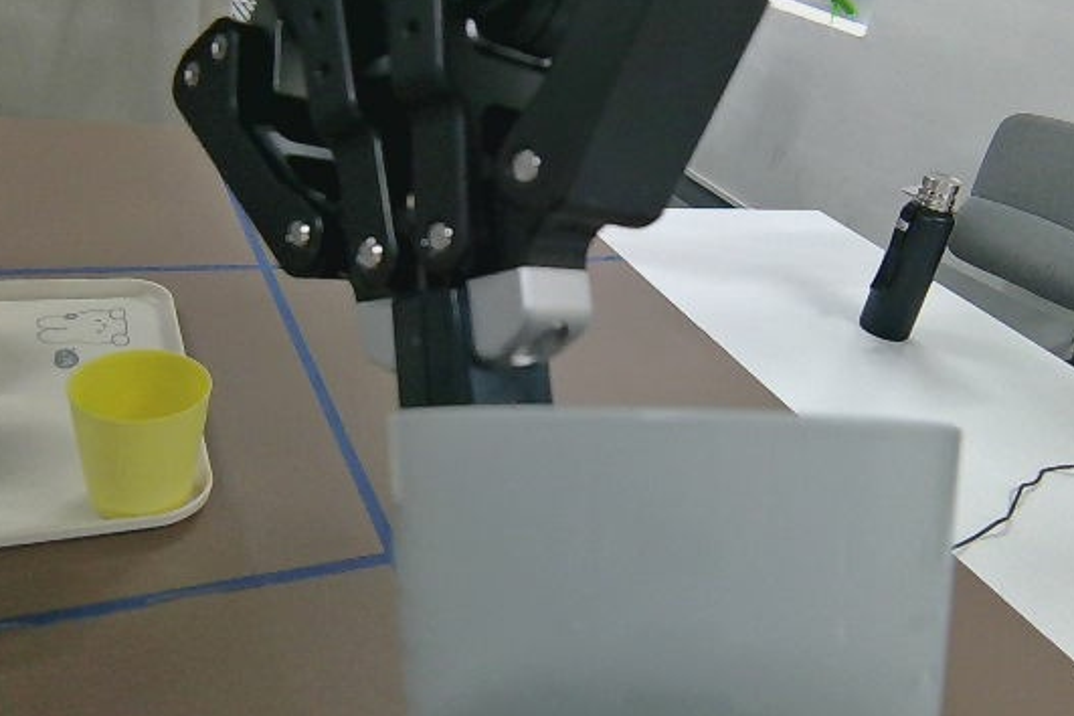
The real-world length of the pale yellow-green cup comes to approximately 3.9 inches.
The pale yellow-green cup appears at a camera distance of 22.6 inches.
